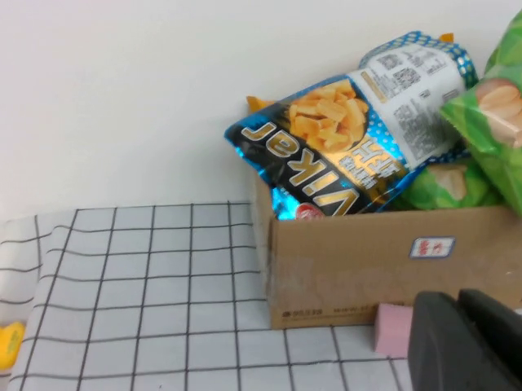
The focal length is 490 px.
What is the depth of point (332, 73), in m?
0.565
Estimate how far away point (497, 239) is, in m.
0.442
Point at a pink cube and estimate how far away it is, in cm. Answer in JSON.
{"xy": [393, 327], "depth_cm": 46.5}
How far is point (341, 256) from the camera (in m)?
0.431
